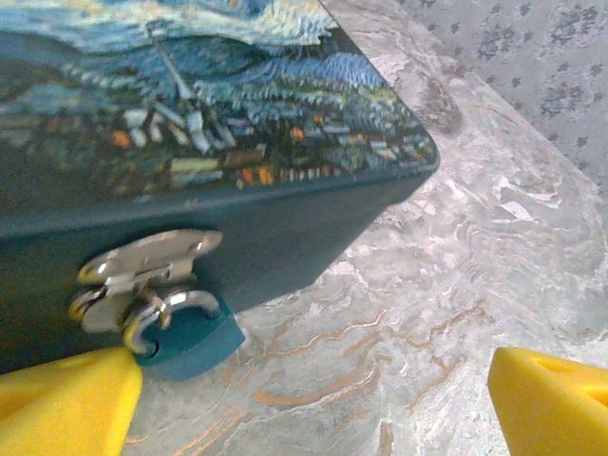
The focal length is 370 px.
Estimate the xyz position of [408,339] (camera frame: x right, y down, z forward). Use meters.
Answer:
(0.044, 0.049, 0.164)

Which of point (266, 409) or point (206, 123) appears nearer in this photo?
point (206, 123)

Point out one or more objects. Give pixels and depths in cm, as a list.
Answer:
- padlock [190, 334]: 8.8 cm
- silver hasp [142, 270]: 6.5 cm

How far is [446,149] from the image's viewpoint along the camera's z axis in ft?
0.981

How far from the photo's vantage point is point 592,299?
26.7 cm

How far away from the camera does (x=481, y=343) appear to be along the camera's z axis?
0.603ft

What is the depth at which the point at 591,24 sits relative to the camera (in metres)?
0.441

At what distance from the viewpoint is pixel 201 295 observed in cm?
8.3

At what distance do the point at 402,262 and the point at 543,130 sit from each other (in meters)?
0.446

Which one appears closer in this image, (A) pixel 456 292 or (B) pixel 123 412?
(B) pixel 123 412

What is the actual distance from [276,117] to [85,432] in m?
0.075

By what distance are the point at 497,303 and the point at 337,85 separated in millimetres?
170

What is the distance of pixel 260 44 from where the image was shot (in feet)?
0.304

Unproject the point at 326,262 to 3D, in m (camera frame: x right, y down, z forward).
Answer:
(0.006, 0.012, 0.132)

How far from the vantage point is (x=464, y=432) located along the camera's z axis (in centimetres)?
14.8

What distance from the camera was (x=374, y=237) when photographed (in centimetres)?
19.3

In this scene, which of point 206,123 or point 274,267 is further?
point 274,267

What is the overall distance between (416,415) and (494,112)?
38.1 centimetres
